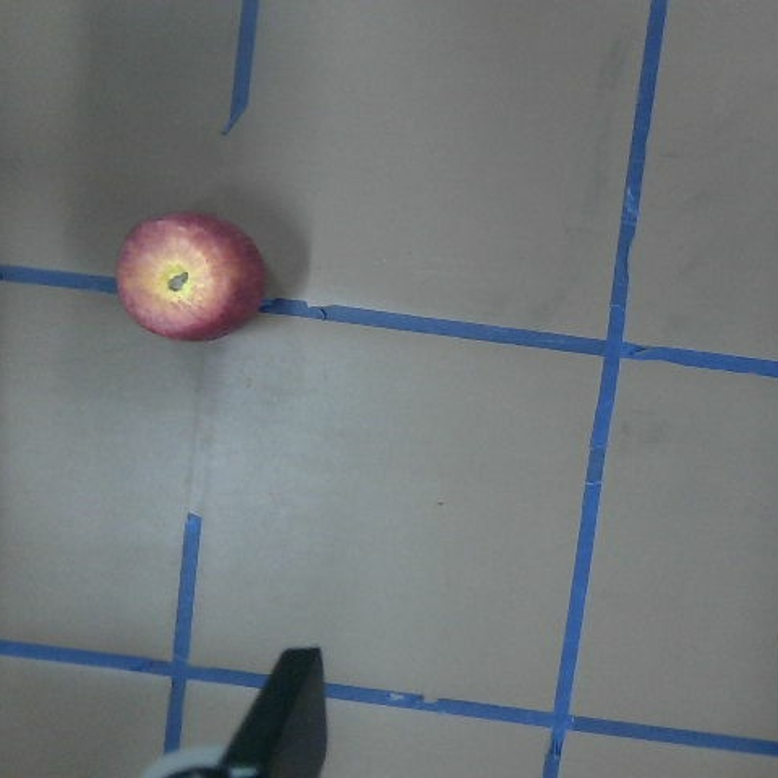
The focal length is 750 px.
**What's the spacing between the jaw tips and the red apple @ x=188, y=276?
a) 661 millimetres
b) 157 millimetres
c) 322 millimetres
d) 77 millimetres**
c

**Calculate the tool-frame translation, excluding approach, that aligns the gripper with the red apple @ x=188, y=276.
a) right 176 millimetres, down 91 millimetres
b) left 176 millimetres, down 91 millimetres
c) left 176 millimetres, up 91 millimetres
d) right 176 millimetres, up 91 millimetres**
c

